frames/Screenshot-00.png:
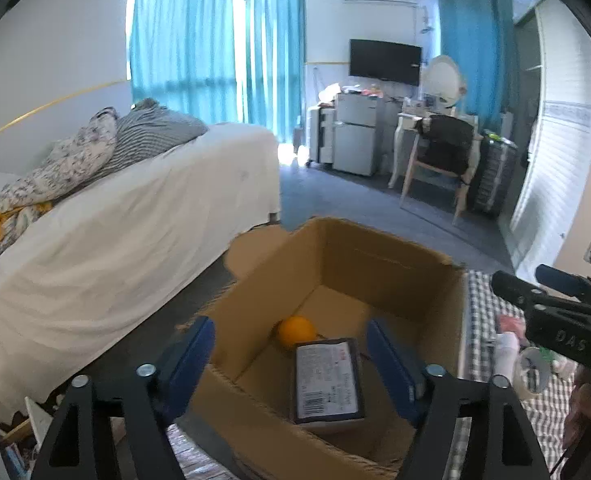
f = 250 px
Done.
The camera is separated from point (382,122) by 2.17 metres.
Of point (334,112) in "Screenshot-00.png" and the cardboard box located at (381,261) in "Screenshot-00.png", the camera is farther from point (334,112) in "Screenshot-00.png".
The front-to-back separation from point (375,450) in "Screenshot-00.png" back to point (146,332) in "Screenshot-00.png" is 0.61 metres.
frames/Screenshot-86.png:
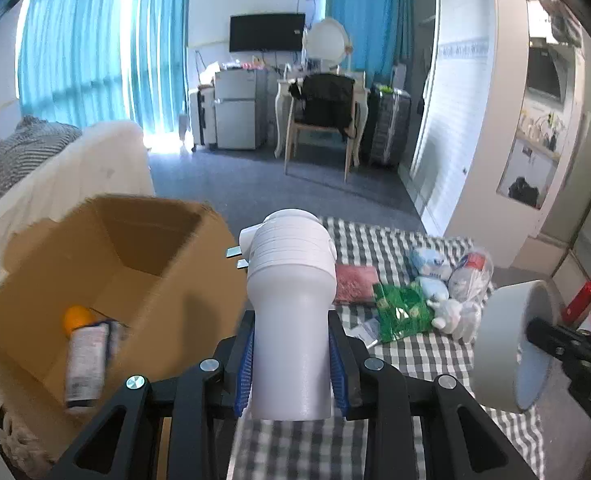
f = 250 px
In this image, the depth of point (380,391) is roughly 0.06 metres.
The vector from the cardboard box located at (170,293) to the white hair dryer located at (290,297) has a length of 0.12 metres.
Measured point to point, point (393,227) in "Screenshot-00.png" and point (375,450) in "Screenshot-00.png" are 1.51 metres apart.
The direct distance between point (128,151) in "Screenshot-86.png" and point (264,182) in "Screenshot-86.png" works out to 0.97 metres.
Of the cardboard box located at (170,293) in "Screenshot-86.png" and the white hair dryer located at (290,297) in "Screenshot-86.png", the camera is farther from the cardboard box.
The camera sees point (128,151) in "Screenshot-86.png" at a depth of 1.00 metres.
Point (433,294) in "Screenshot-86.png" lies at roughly 0.29 metres from the camera.
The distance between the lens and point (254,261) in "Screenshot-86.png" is 0.11 metres.
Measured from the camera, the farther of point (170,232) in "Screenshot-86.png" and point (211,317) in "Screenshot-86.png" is point (170,232) in "Screenshot-86.png".
